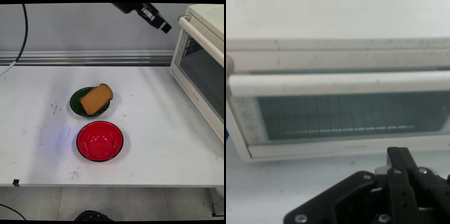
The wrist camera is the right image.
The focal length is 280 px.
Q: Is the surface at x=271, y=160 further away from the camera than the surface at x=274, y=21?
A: yes
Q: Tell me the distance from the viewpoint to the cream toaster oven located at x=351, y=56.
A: The depth is 35.2 cm.
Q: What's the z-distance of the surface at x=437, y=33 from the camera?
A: 34.6 cm, roughly.
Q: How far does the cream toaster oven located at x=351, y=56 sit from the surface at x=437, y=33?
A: Close to 11.0 cm.
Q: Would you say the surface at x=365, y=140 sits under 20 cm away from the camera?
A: no
